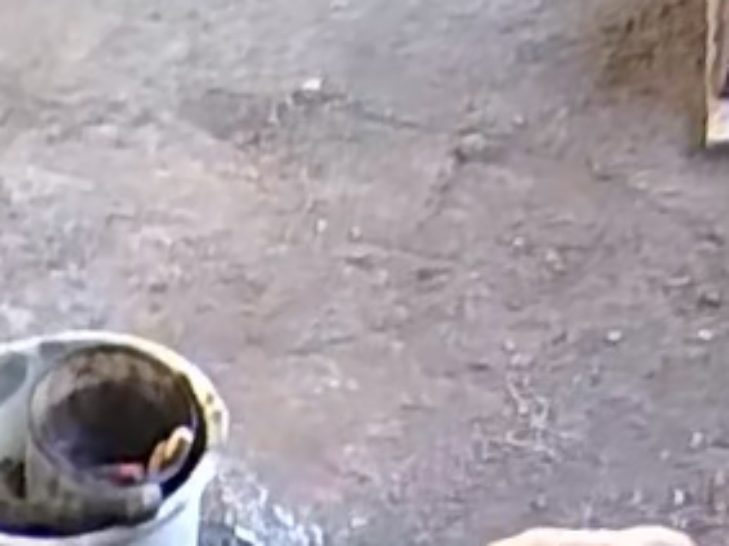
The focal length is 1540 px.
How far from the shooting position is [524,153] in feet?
5.662

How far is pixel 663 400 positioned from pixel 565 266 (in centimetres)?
19.3

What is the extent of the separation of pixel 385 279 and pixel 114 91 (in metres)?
0.448

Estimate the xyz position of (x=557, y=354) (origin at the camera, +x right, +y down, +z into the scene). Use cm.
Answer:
(19.3, 8.1, 154.2)

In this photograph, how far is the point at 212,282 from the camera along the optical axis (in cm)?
166.8

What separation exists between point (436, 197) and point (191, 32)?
0.402m

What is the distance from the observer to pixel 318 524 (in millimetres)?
1402

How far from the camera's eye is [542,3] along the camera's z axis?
1.861m

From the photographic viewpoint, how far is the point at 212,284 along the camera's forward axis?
5.466 ft

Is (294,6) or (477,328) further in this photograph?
(294,6)

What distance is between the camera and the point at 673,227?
163.3 cm

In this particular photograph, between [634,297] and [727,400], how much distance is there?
0.493 ft

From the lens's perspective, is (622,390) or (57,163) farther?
(57,163)

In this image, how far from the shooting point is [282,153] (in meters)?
1.754

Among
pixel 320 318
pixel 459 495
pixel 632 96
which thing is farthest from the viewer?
pixel 632 96

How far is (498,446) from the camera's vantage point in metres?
1.465

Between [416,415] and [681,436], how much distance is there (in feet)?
0.830

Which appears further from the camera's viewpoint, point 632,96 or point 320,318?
point 632,96

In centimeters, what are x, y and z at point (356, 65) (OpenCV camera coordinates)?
(-1.0, -24.4, 183.4)

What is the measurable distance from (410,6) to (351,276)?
43.5 cm

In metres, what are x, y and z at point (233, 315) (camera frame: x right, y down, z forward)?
(-0.141, 0.046, 1.645)

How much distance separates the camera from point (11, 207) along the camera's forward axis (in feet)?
5.725

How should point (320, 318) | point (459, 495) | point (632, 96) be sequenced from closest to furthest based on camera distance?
point (459, 495), point (320, 318), point (632, 96)
